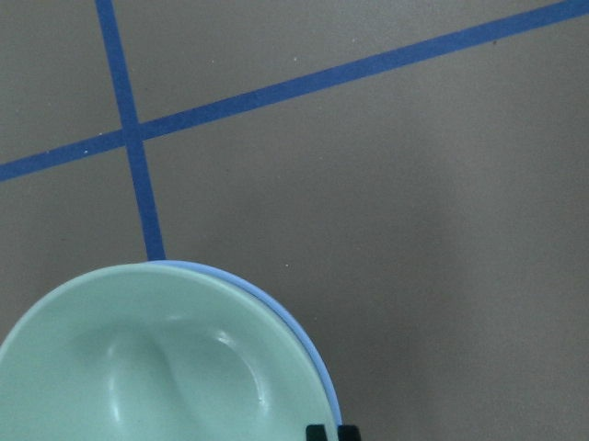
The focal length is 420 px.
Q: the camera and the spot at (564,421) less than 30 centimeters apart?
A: Yes.
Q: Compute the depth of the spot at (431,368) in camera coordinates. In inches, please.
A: 8.2 inches.
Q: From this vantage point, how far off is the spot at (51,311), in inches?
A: 6.7 inches.
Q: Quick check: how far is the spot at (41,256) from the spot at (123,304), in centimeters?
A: 9.2 centimeters.
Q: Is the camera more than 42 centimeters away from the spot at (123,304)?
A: No.
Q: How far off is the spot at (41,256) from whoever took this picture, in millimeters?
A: 240 millimeters.
